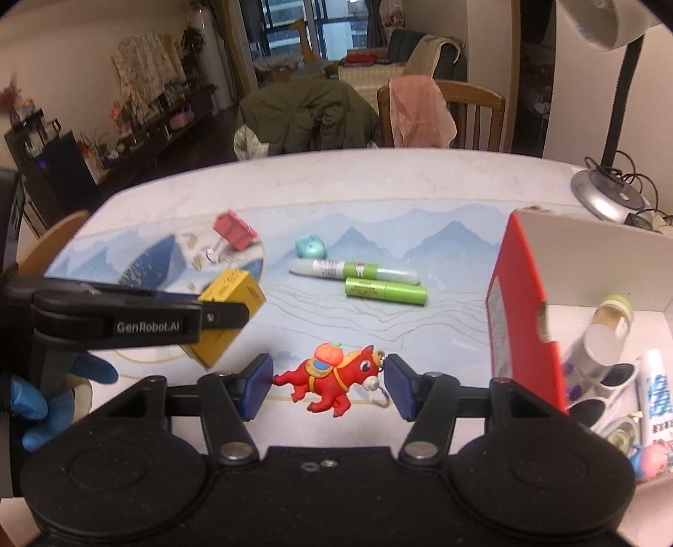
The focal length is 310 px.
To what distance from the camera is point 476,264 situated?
32.7cm

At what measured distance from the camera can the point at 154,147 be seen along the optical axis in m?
2.71

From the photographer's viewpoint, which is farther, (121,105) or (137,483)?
(121,105)

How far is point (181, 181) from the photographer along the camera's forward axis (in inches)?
23.54

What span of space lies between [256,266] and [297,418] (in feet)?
0.64

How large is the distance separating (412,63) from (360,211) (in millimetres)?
2237

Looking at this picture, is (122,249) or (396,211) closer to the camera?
(396,211)

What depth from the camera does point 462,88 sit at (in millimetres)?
853

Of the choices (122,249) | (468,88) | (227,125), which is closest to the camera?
(122,249)

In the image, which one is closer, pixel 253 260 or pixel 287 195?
pixel 253 260

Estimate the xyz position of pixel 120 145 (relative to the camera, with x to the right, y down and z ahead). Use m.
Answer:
(-2.101, -1.422, 2.390)

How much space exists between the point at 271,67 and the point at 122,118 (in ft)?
5.40

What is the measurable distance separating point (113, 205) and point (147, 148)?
272.1cm

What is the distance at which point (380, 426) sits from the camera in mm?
228

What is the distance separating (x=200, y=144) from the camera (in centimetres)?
314.2

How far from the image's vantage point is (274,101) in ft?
3.52

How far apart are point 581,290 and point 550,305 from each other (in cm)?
3.9

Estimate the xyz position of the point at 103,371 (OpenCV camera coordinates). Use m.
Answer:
(-0.139, 0.051, 0.150)

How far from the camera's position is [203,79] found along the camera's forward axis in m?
3.56

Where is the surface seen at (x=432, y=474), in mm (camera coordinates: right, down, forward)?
(19, 35, 49)

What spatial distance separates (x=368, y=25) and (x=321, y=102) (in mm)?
3836

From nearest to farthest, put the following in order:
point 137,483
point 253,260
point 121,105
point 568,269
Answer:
point 137,483 < point 568,269 < point 253,260 < point 121,105

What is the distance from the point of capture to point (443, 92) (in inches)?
35.07
